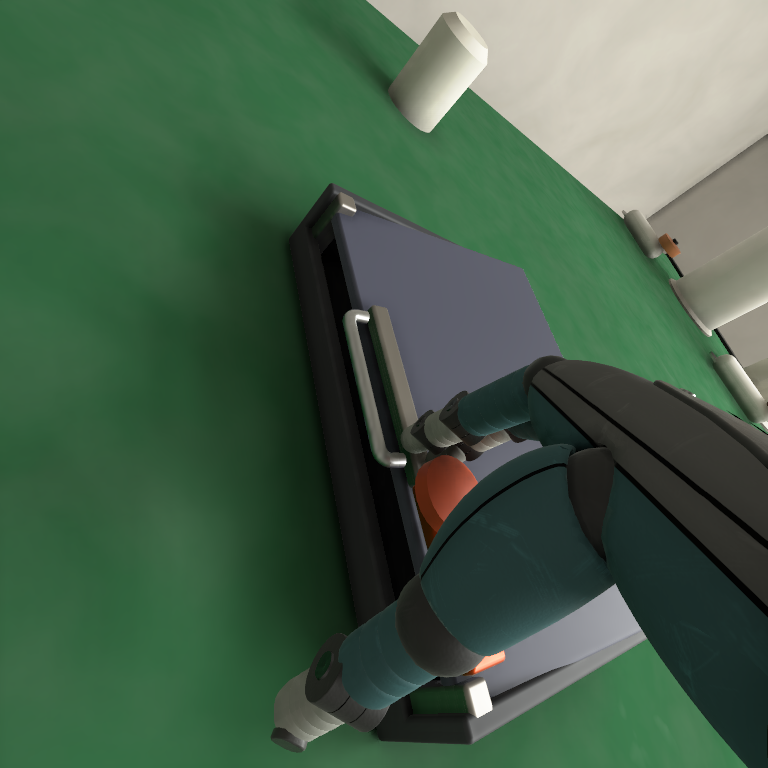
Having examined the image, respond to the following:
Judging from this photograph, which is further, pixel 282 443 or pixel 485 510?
pixel 282 443

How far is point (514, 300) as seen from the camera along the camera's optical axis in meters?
0.325

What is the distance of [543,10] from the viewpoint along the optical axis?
157.3 centimetres

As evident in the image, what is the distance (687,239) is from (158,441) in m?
3.044

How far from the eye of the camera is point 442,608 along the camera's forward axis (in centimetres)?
8.0

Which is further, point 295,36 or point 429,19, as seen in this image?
point 429,19

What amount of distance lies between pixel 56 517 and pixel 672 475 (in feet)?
0.555

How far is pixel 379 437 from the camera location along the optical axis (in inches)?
7.10

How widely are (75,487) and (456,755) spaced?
186mm

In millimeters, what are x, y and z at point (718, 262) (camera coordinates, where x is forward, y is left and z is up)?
(1116, -808, 293)

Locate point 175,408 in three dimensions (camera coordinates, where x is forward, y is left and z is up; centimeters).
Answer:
(18.9, 8.5, -1.0)

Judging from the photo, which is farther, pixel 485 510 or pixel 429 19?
pixel 429 19

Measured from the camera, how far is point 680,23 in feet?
5.641

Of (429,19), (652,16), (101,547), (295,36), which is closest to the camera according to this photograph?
(101,547)

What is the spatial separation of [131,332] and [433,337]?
0.144 metres

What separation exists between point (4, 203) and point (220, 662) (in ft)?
0.638

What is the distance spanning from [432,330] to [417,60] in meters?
0.403

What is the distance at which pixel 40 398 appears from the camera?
0.160m

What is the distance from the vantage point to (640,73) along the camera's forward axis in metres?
1.865

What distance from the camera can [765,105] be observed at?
7.073ft

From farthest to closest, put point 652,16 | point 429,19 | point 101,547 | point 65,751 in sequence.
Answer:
point 652,16
point 429,19
point 101,547
point 65,751

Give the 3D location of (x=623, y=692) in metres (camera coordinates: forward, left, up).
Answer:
(0.286, -0.148, -0.191)

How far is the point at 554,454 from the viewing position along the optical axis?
77 millimetres
